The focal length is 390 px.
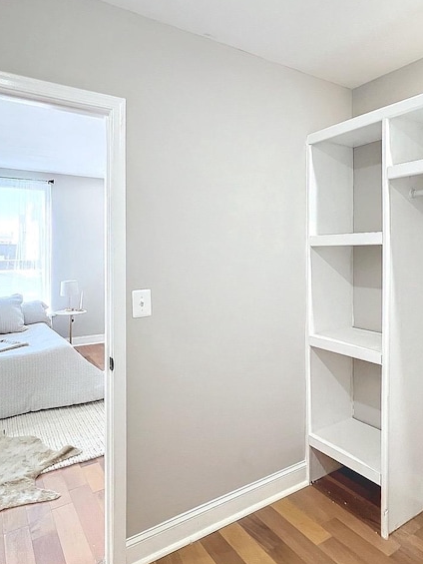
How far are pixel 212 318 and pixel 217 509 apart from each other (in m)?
1.01

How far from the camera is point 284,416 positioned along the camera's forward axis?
7.65 ft

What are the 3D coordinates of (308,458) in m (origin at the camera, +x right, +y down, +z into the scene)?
(0.61, 1.09, 2.42)

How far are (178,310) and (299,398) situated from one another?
3.36 ft

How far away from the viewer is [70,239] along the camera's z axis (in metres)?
5.86

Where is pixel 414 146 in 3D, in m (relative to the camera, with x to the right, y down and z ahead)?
(1.08, -0.72, 2.00)

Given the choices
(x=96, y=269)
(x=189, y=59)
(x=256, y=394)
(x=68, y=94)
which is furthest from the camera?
(x=96, y=269)

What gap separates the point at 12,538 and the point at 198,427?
1095 mm

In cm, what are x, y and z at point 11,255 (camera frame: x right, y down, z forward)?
(-273, -38, 540)

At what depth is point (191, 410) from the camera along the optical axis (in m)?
1.98

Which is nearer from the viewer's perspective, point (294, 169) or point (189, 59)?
point (189, 59)

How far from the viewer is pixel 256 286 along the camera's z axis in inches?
85.5

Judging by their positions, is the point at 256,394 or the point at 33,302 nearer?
the point at 256,394

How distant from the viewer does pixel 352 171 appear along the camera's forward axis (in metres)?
2.52

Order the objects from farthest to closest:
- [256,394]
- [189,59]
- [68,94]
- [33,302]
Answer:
[33,302]
[256,394]
[189,59]
[68,94]

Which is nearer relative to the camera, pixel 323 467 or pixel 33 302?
pixel 323 467

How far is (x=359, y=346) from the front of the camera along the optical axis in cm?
208

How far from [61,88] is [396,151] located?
1.59m

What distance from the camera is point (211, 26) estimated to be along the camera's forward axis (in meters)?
1.81

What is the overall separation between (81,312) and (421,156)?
4594mm

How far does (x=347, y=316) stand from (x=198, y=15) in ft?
6.31

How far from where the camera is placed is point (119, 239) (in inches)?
67.4

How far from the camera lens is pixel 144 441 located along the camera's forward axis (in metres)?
1.85
